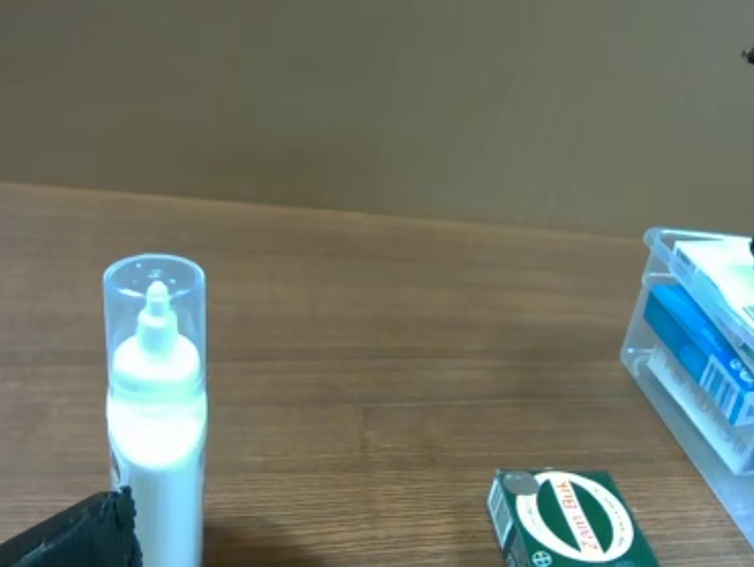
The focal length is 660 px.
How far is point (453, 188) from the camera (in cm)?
63.3
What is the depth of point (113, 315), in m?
0.20
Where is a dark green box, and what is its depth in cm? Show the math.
Pixel: (583, 565)
Endpoints: (500, 543), (642, 535)
Size in the image = √((642 − 500)² + (543 − 535)²) = 142 px
Physical size ≈ 6.6 cm
Distance = focal length × physical size ÷ size in the image = 660 × 6.6 ÷ 142 = 30.7 cm
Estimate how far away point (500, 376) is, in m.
0.44
